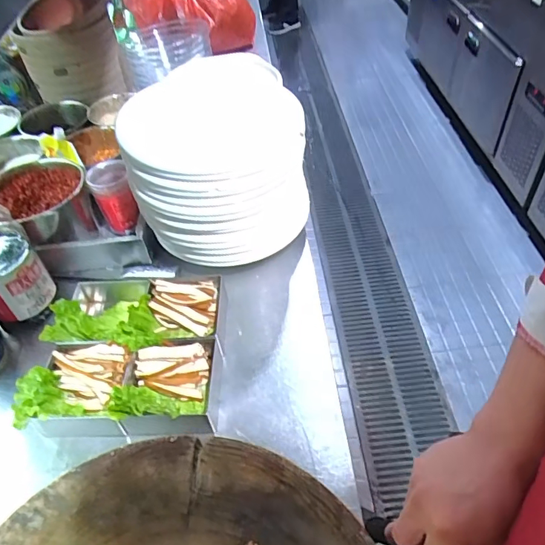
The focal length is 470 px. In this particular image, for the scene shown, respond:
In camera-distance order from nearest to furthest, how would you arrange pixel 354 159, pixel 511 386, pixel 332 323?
1. pixel 511 386
2. pixel 332 323
3. pixel 354 159

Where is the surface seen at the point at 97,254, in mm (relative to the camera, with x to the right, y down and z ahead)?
(-318, -32, 860)

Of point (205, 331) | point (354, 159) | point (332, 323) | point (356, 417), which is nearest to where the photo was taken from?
point (205, 331)

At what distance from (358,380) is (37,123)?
1.22 metres

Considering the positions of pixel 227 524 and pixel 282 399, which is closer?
pixel 227 524

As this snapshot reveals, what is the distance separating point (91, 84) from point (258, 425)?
0.95 metres

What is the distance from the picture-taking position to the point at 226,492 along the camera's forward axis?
50.7 centimetres

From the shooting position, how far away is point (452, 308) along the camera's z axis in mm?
1785

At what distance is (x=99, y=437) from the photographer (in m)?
0.66

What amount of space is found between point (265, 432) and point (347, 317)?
115.3 cm

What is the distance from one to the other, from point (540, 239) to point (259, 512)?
6.542 feet

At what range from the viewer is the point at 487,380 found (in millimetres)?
1566

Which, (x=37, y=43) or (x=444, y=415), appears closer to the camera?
(x=37, y=43)

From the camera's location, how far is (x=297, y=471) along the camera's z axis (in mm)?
522

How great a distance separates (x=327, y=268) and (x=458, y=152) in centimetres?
97.2

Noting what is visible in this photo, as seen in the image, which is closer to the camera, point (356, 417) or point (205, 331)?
point (205, 331)

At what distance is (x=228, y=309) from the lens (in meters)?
0.80

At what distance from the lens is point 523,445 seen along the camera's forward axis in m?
0.38

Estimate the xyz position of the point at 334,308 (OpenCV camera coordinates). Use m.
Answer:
(0.235, 0.137, 1.785)

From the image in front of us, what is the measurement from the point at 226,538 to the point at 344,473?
182 millimetres

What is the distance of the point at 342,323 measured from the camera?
1747 mm

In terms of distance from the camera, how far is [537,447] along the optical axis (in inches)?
14.92

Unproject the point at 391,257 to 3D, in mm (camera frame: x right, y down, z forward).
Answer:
(498, -63, 1977)
